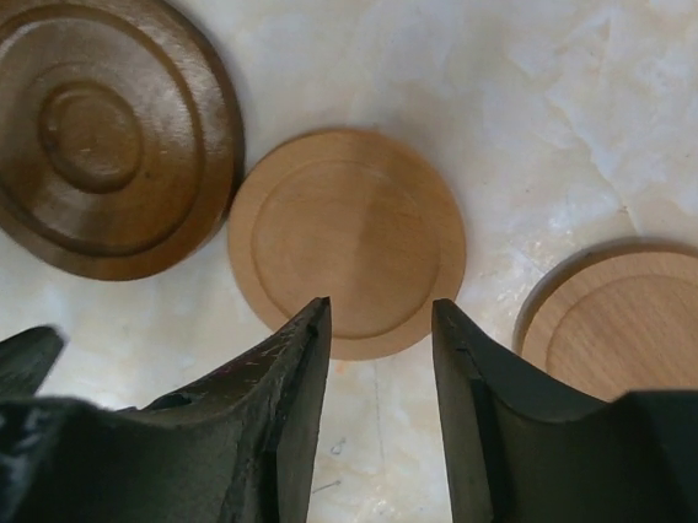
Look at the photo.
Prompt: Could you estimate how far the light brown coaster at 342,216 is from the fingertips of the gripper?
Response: 3.9 cm

